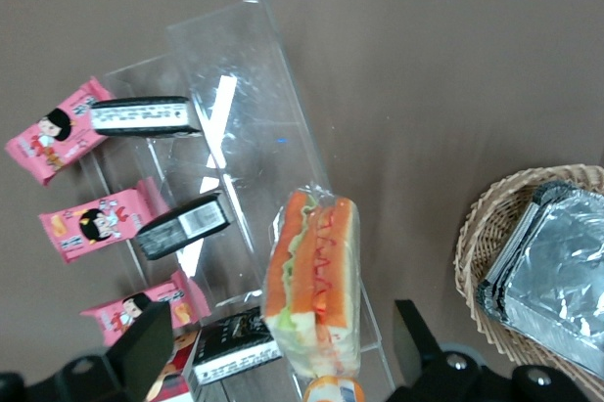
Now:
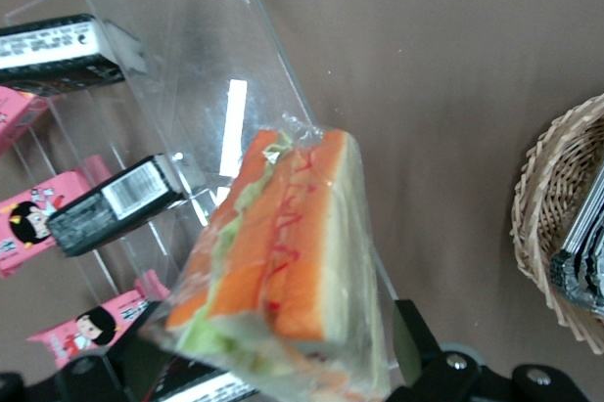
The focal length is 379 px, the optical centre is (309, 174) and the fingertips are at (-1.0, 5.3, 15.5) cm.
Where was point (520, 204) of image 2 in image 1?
[462, 243]
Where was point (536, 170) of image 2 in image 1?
[476, 220]
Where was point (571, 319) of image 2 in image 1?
[486, 328]
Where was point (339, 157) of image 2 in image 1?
[348, 222]
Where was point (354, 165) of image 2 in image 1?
[356, 225]
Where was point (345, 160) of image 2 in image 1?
[351, 225]
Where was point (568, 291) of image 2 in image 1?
[486, 309]
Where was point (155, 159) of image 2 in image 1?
[218, 200]
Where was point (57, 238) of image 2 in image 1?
[142, 246]
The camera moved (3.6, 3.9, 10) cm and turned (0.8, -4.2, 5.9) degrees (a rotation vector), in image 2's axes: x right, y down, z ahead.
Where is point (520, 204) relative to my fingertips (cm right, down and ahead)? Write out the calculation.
In image 1: (462, 243)
Lens distortion: small
Without the rotation = (462, 243) rotated by (-0.8, 4.2, -5.9) degrees = (503, 233)
Shift in y = 233 - 204 = 29 px
Pixels from centre = 233 - 174 = 59 px
Depth = (focal length * move down - pixels from centre * move ahead) / shift = (379 * 3.9 - 59 * 10) / 29 = (1478.1 - 590) / 29 = 888.1 / 29 = 30.6 cm
Right of the camera = (x - centre x) * depth / focal length = (520 - 309) * 30.6 / 379 = 17.0 cm
Down from the camera = (y - centre y) * depth / focal length = (204 - 174) * 30.6 / 379 = 2.4 cm
From the fingertips = (right, down, depth) - fingertips = (17.0, 2.4, 30.6) - (-1.0, 5.3, 15.5) = (18.0, -2.9, 15.1) cm
Would the fingertips close on that exact spot? no
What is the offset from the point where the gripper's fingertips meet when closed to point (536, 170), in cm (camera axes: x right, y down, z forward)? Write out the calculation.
In image 1: (476, 220)
Lens distortion: small
Without the rotation = (476, 220) rotated by (-0.8, 4.2, -5.9) degrees = (515, 208)
Shift in y = 208 - 170 = 38 px
Pixels from centre = 208 - 174 = 34 px
Depth = (focal length * move down - pixels from centre * move ahead) / shift = (379 * 3.9 - 34 * 10) / 38 = (1478.1 - 340) / 38 = 1138.1 / 38 = 29.9 cm
Right of the camera ≈ 18.1 cm
Down from the camera ≈ -0.3 cm
From the fingertips = (right, down, depth) - fingertips = (18.1, -0.3, 29.9) - (-1.0, 5.3, 15.5) = (19.1, -5.6, 14.4) cm
Would the fingertips close on that exact spot? no
